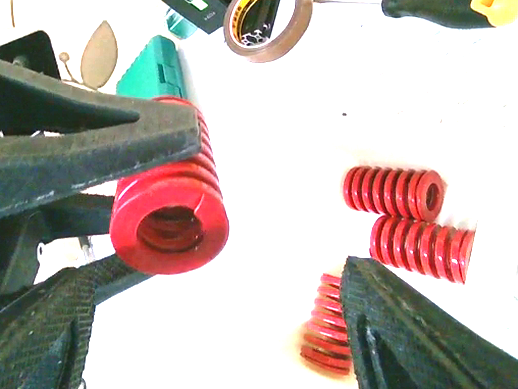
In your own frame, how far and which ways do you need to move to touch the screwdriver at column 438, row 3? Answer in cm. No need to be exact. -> 15 centimetres right, 4 centimetres up and 21 centimetres forward
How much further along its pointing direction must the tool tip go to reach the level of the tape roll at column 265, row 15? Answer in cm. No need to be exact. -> Approximately 39 centimetres
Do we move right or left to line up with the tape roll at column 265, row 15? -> Right
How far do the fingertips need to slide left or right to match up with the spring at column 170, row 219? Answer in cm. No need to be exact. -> 1 centimetre left
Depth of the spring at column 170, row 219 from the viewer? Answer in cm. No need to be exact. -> Approximately 11 centimetres
